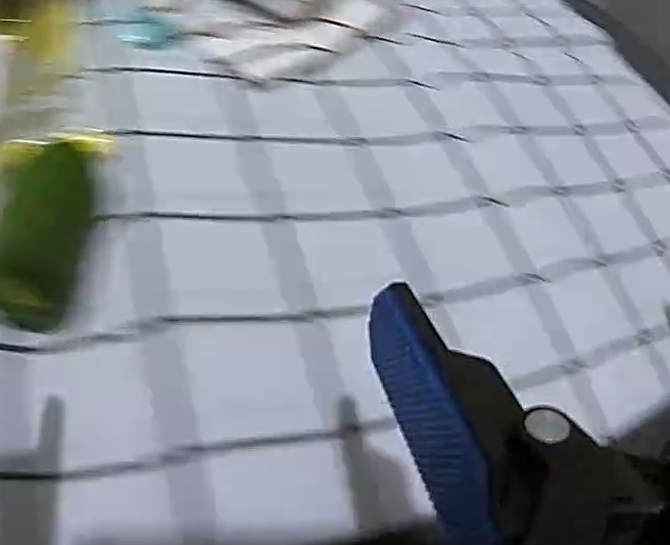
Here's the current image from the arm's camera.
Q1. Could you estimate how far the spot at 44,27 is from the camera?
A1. 8.8 inches

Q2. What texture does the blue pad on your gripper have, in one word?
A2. Ridged

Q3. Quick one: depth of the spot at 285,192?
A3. 8.6 inches

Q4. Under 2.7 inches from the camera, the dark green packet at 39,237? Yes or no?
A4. no

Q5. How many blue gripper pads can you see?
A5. Just one

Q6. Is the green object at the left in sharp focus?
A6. No, it's blurry

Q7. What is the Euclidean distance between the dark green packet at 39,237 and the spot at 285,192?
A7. 3.6 inches

